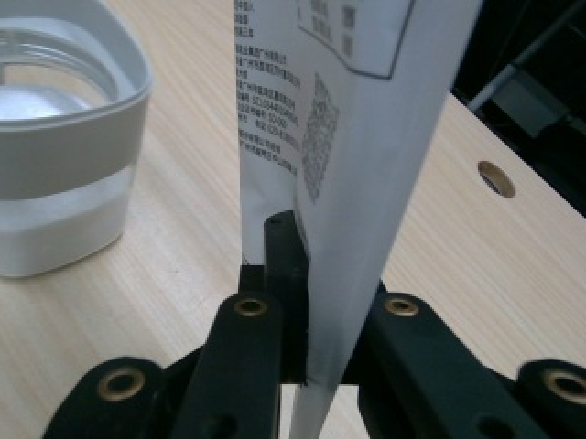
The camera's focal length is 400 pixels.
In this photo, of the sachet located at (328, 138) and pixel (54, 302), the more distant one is pixel (54, 302).
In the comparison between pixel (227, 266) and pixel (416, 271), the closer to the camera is pixel (227, 266).
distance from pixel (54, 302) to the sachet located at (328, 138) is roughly 6.9 inches
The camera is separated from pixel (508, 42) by 59.7 inches.
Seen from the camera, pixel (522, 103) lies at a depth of 58.7 inches.
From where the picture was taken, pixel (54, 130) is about 4.6 inches away.
